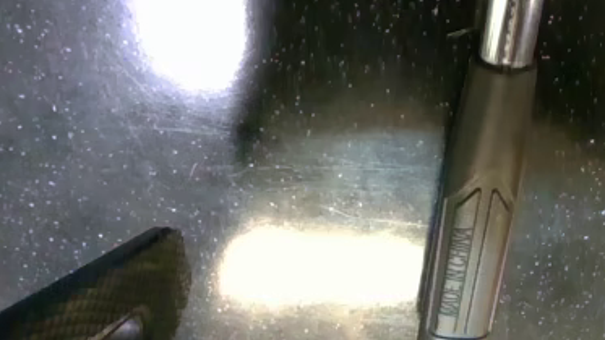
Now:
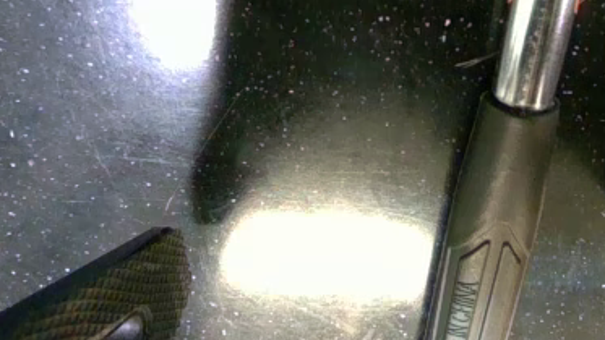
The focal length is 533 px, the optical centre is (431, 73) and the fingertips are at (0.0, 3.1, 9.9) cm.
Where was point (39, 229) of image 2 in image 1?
[76, 197]
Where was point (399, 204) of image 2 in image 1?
[400, 164]
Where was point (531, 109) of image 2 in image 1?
[512, 66]
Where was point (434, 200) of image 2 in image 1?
[431, 160]
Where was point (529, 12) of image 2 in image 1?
out of view
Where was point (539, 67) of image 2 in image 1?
[518, 29]
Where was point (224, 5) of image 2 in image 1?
out of view
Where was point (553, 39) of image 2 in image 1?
[529, 4]
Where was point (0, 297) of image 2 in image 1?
[40, 265]
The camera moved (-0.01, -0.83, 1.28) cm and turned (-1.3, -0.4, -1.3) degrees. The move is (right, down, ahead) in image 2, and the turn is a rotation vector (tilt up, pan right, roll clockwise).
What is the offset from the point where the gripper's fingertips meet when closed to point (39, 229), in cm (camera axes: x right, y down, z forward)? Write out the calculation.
Match in image 1: (76, 197)
Lens distortion: small
Without the rotation = (76, 197) rotated by (1.3, 0.4, 1.3) degrees = (80, 176)
Shift in y = 176 - 229 = -53 px
Pixels from centre = 176 - 73 = 103 px
Depth = (focal length × move down - pixels from centre × move ahead) / shift = (533 × (-0.83) - 103 × 1.28) / (-53) = (-442.39 - 131.84) / (-53) = -574.23 / (-53) = 10.8 cm
Right of the camera = (x - centre x) × depth / focal length = (39 - 431) × 10.8 / 533 = -7.9 cm
Down from the camera = (y - centre y) × depth / focal length = (229 - 73) × 10.8 / 533 = 3.2 cm
Offset = (right, down, depth) - fingertips = (-7.9, 3.2, 10.8) - (0.0, 3.1, 9.9) = (-7.9, 0.1, 0.9) cm
Between the fingers? no
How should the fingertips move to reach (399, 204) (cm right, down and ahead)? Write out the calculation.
Match in image 1: (400, 164)
Lens distortion: small
Without the rotation = (400, 164) rotated by (1.3, 0.4, 1.3) degrees = (402, 151)
Shift in y = 151 - 204 = -53 px
Pixels from centre = 151 - 73 = 78 px
Depth = (focal length × move down - pixels from centre × move ahead) / shift = (533 × (-0.83) - 78 × 1.28) / (-53) = (-442.39 - 99.84) / (-53) = -542.23 / (-53) = 10.2 cm
Right of the camera = (x - centre x) × depth / focal length = (399 - 431) × 10.2 / 533 = -0.6 cm
Down from the camera = (y - centre y) × depth / focal length = (204 - 73) × 10.2 / 533 = 2.5 cm
Offset = (right, down, depth) - fingertips = (-0.6, 2.5, 10.2) - (0.0, 3.1, 9.9) = (-0.6, -0.6, 0.3) cm
Between the fingers? yes
